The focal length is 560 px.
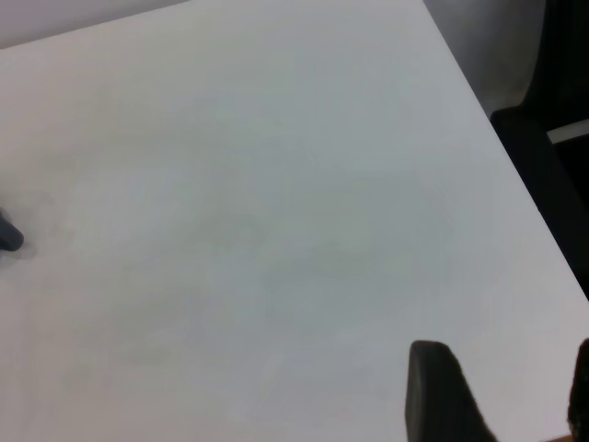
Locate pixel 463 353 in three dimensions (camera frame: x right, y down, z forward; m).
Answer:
(0.145, 0.106, 0.470)

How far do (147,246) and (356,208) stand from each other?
20.6 centimetres

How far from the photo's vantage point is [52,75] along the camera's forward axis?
2.171 feet

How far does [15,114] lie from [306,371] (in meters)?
0.438

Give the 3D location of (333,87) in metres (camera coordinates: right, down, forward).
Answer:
(0.049, -0.154, 0.622)

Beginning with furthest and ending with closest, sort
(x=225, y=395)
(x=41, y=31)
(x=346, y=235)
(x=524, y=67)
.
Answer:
(x=524, y=67)
(x=41, y=31)
(x=346, y=235)
(x=225, y=395)

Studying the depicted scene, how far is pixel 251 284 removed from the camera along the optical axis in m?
0.514

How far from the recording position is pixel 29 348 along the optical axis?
1.641 ft

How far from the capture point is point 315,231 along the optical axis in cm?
53.6

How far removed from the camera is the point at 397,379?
1.521 feet

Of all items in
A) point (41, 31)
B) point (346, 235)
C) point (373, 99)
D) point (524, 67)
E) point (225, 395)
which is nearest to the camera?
point (225, 395)

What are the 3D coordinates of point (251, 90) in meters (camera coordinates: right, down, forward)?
(-0.042, -0.151, 0.628)

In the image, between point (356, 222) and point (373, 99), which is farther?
point (373, 99)

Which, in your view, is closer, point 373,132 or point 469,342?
point 469,342

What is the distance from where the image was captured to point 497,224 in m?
0.526

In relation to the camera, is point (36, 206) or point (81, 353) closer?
point (81, 353)

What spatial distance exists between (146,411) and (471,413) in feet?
1.371

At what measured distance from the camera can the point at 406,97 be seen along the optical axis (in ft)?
1.992

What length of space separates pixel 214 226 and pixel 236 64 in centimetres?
21.3

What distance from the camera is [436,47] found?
63.7 centimetres

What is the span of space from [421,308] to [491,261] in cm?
7.9

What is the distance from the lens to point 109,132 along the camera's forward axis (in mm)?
614

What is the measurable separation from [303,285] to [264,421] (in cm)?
12.1
